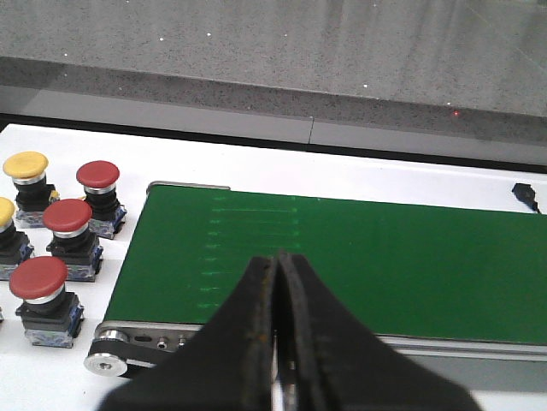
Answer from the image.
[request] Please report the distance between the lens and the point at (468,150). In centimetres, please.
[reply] 61.1 cm
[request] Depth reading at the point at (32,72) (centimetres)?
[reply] 53.7 cm
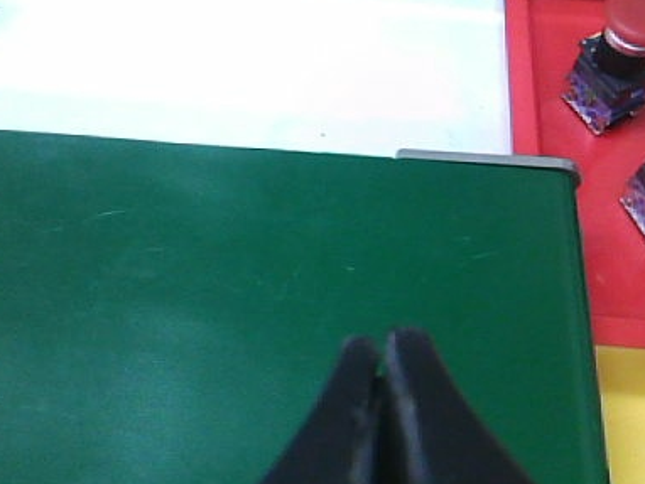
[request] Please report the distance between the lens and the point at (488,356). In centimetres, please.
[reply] 30.9 cm
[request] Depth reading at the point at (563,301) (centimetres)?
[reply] 32.0 cm
